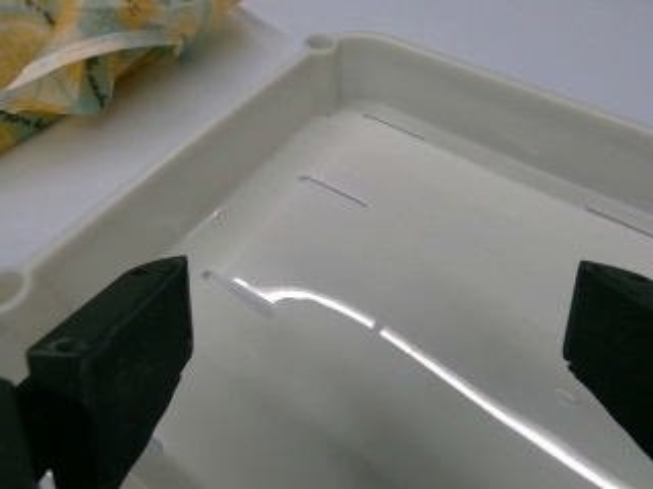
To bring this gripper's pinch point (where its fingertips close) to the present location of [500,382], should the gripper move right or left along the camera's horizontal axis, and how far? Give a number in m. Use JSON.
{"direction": "right", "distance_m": 0.048}

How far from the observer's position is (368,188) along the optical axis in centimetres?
19.9

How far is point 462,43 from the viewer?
276mm

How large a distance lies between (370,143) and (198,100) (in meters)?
0.097

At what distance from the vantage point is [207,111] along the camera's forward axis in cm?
23.5

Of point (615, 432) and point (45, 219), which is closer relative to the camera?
point (615, 432)

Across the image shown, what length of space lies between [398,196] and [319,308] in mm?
65

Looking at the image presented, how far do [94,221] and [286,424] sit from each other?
3.60 inches

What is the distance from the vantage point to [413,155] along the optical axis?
8.32 inches

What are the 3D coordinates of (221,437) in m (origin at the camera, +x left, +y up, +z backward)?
(0.033, -0.061, -0.141)

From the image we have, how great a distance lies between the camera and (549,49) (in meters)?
0.274

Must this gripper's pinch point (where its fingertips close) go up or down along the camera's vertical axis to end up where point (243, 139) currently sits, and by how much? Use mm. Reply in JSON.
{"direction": "up", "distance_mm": 52}

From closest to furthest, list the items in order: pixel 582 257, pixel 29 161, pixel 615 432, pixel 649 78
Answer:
pixel 615 432 < pixel 582 257 < pixel 29 161 < pixel 649 78

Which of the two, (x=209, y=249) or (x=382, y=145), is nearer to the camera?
(x=209, y=249)

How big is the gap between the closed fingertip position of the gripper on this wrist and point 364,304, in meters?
0.057

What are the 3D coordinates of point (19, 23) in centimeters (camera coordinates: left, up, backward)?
(13.9, 10.1, -20.2)

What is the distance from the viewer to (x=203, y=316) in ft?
0.541

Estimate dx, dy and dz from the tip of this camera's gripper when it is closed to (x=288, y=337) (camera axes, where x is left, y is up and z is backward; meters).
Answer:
(0.024, -0.027, -0.047)

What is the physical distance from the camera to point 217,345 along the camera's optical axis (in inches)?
6.23

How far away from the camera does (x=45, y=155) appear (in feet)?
0.709

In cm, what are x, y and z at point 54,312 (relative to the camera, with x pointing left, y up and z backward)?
(8.7, -2.2, -14.2)

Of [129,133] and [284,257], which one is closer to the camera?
[284,257]

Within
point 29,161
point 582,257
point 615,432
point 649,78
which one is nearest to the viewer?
point 615,432

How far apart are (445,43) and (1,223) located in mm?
259

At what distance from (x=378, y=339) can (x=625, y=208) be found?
127 millimetres

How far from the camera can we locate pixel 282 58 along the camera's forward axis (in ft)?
0.863

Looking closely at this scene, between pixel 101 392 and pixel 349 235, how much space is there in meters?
0.131
